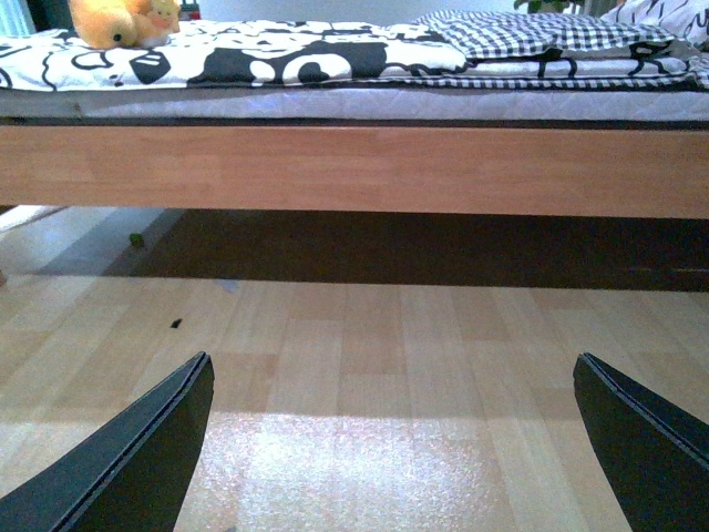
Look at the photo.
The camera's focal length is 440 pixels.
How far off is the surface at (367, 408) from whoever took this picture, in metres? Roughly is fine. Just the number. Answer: 0.78
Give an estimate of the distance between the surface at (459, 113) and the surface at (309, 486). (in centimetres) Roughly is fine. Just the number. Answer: 68
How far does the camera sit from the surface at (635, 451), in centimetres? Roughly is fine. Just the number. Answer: 8
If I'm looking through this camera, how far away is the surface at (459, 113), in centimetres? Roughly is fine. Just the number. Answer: 81
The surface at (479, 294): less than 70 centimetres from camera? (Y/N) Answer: N.
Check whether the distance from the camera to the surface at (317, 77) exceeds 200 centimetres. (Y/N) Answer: N.
